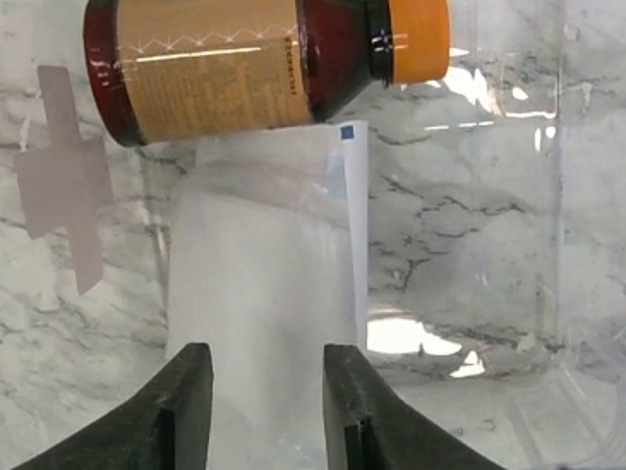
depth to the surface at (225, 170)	0.211 m
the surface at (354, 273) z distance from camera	0.182 m
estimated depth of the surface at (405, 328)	0.248 m
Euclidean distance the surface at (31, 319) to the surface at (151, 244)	0.056 m
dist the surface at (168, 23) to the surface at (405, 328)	0.134 m
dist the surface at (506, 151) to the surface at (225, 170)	0.095 m
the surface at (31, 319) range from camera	0.249 m
